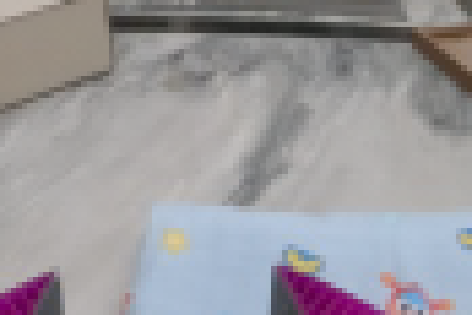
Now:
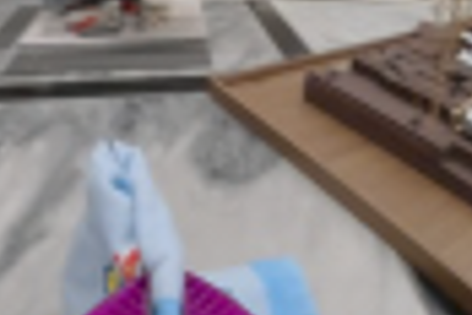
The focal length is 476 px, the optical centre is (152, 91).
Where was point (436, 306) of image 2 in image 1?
out of view
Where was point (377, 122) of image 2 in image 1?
out of view
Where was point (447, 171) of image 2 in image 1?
out of view
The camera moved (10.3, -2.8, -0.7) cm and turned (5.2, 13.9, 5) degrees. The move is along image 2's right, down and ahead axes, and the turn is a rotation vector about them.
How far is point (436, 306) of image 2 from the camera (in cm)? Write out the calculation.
Match in image 1: out of view, so can't triangulate
Estimated depth ≈ 25.1 cm
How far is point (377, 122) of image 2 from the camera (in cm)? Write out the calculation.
Match in image 1: out of view, so can't triangulate
Estimated depth ≈ 41.6 cm
